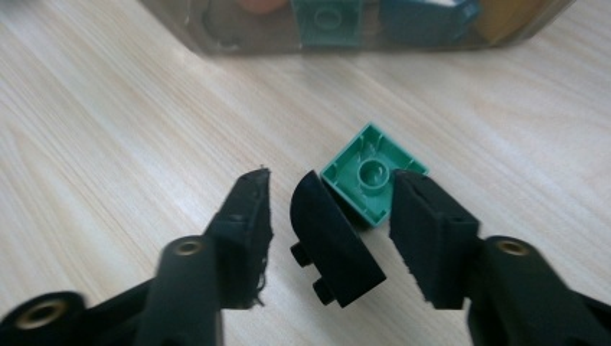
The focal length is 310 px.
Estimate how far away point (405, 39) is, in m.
0.156
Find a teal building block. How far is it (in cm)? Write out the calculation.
Position in the image: (358, 175)
Edge pixels: (347, 201), (399, 146)
Apparent size = sqrt((399 - 347)^2 + (201 - 146)^2) = 76 px
Physical size: about 3.1 cm
Distance = focal length * physical size / apparent size = 310 * 3.1 / 76 = 12.6 cm
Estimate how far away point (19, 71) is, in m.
0.197
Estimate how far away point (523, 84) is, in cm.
15.2
